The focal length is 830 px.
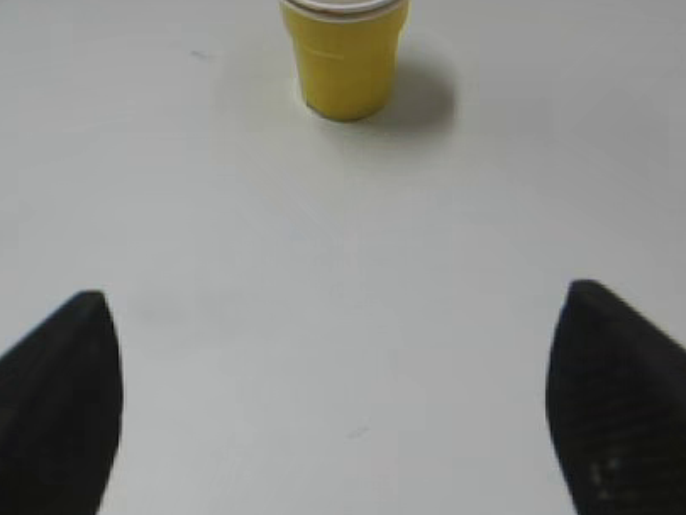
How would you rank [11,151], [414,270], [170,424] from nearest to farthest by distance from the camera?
[170,424]
[414,270]
[11,151]

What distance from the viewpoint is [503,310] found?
36.0 centimetres

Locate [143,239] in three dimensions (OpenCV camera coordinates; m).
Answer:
(-0.092, -0.008, 0.384)

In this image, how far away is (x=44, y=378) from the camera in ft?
0.30

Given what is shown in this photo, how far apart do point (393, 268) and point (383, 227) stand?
0.87 inches

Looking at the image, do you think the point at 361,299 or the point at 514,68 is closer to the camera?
the point at 361,299

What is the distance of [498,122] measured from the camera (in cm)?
41.5

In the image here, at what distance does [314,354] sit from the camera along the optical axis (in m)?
0.35

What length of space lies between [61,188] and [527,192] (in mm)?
223

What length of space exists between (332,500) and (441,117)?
7.69 inches

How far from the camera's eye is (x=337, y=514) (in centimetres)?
31.9

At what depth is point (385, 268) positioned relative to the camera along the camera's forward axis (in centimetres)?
37.3

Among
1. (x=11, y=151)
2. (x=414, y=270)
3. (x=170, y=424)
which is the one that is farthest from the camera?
(x=11, y=151)

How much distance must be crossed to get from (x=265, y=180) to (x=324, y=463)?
0.458ft

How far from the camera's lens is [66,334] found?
0.335ft

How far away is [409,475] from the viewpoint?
1.068 ft

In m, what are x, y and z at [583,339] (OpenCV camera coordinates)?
(0.031, 0.011, 0.110)

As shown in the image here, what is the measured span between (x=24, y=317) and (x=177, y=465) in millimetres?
97

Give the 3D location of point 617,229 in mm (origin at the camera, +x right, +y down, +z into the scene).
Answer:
(125, -13, 380)

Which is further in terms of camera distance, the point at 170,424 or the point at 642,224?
the point at 642,224

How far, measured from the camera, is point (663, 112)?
0.42 meters

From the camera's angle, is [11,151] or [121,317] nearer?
[121,317]

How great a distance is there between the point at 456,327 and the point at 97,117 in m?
0.21
